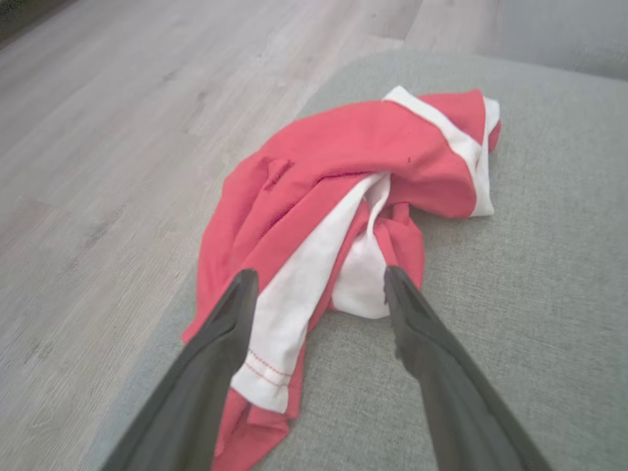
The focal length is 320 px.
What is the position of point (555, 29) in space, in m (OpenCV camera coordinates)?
(0.338, -0.289, 0.437)

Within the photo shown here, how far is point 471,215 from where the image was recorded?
0.190 metres

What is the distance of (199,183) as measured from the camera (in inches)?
30.88

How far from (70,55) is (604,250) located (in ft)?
5.476

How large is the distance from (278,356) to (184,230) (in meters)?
0.626

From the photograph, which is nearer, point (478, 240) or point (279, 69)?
point (478, 240)

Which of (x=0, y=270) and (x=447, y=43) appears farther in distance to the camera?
(x=447, y=43)

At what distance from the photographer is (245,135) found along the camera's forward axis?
86.0cm

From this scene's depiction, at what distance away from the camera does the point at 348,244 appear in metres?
0.160

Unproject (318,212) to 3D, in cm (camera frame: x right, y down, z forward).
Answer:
(0.2, -1.1, 16.2)

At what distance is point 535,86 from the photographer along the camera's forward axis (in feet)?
0.910

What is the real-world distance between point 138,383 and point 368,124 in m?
0.209

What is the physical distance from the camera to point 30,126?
985 mm

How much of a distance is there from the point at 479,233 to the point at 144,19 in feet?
5.446

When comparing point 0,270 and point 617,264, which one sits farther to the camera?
point 0,270

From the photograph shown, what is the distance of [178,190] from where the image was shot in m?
0.781

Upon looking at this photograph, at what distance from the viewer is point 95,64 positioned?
1160mm

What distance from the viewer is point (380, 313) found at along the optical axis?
0.161m

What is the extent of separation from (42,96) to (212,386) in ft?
4.737

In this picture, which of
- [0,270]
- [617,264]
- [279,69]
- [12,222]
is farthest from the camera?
[279,69]

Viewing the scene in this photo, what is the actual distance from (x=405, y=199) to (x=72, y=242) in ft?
2.643

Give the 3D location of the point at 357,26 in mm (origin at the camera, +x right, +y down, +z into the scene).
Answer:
(152, -729, 1129)

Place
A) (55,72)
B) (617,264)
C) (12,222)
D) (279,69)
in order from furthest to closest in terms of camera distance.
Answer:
(55,72), (279,69), (12,222), (617,264)
